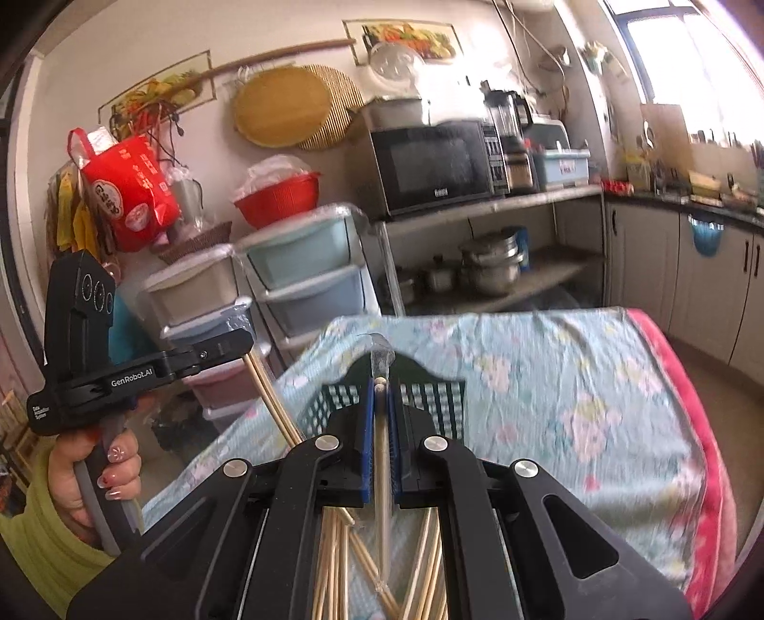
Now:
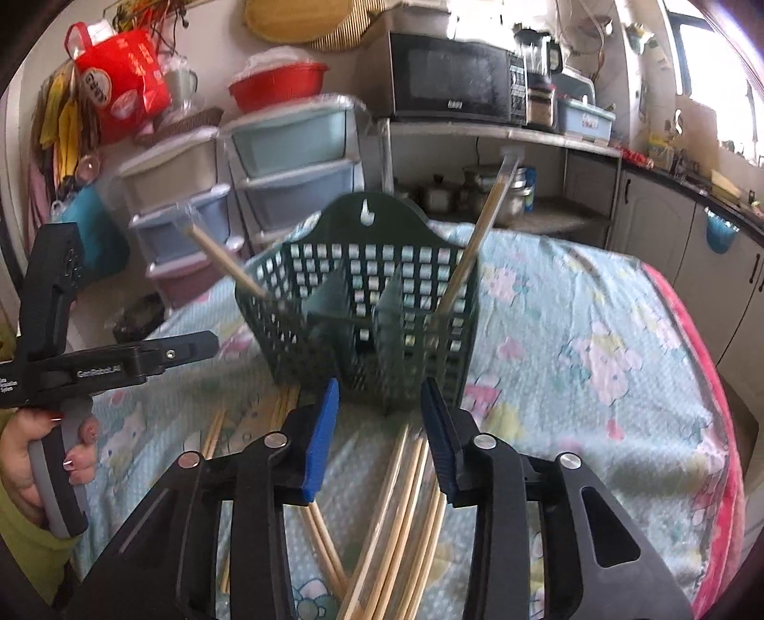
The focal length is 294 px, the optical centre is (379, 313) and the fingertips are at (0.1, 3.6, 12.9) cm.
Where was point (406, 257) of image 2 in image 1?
[415, 392]
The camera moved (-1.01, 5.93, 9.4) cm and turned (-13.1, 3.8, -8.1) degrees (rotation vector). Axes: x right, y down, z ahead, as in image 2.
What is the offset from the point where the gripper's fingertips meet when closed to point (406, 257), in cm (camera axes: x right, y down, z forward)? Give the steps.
In image 1: (415, 392)
Lens distortion: small
Without the rotation = (415, 392) rotated by (13.1, -3.8, 8.1) degrees = (388, 326)
Shift in y = 326 − 257 = 69 px
Pixels from centre = 326 − 313 = 13 px
Depth = (focal length × move down − pixels from centre × move ahead) / shift = (294 × 5.93 − 13 × 9.4) / 69 = (1743.42 − 122.2) / 69 = 1621.22 / 69 = 23.5 cm
Right of the camera = (x − centre x) × depth / focal length = (406 − 379) × 23.5 / 294 = 2.2 cm
Down from the camera = (y − centre y) × depth / focal length = (257 − 313) × 23.5 / 294 = -4.5 cm
From the fingertips = (right, down, depth) − fingertips = (2.2, -4.5, 23.5) − (0.1, 3.6, 12.9) = (2.1, -8.1, 10.6) cm
If I closed now, would that point be between the fingertips? no
